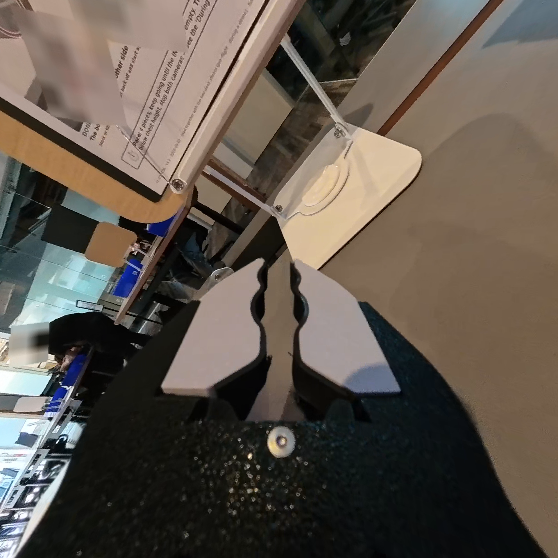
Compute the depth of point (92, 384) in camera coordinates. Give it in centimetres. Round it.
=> Point (92, 384) sits about 268 centimetres away.
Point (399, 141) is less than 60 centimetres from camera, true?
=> yes
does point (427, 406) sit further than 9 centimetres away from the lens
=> no
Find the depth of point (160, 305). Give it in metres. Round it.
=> 4.58 metres.
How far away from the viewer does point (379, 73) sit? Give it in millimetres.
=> That's 338 millimetres.
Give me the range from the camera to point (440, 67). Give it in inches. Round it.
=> Roughly 10 inches.
